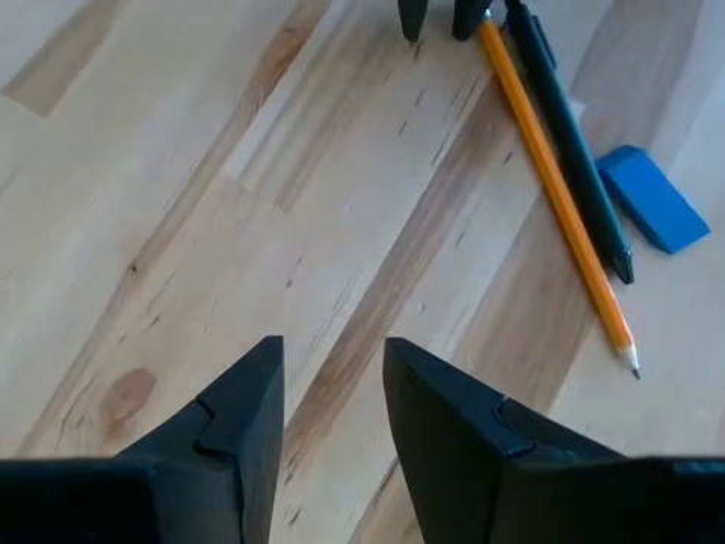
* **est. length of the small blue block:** 49 mm
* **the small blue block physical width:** 22 mm
